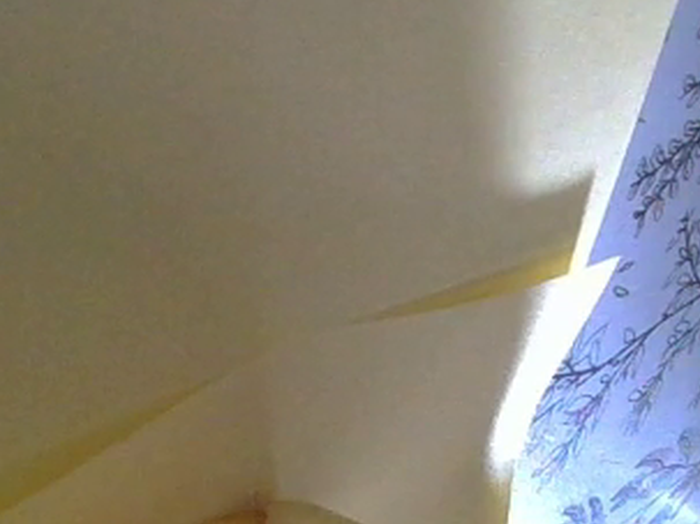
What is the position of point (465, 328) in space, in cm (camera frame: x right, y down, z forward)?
(1.3, 0.7, 10.5)

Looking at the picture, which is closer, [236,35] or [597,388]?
[236,35]

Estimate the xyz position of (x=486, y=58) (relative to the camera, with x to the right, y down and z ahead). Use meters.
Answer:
(0.013, -0.019, 0.086)

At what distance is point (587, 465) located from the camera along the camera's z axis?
160mm

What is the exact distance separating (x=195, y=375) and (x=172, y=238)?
0.014 metres

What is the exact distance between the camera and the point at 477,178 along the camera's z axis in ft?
0.306

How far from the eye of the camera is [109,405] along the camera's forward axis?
7.1 cm

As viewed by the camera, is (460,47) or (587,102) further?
(587,102)

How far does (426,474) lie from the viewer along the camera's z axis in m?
0.114

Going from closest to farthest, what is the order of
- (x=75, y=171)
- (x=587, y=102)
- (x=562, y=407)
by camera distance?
(x=75, y=171), (x=587, y=102), (x=562, y=407)

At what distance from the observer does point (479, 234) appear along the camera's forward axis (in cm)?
9.8

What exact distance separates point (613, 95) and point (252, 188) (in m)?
0.053

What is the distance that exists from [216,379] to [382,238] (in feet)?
0.068

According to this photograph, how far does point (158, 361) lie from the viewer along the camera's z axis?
0.072 meters

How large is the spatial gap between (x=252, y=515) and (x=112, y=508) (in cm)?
1.7

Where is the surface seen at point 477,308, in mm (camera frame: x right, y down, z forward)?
(14, 5, 105)

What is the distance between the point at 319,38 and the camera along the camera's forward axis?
6.9 centimetres

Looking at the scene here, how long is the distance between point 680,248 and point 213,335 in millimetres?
94

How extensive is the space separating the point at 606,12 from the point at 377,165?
0.035m

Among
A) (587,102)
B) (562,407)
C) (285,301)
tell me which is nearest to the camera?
(285,301)

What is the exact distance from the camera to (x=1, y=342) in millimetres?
61

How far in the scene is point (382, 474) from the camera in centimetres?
10.6

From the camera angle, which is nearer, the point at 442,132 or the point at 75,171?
the point at 75,171
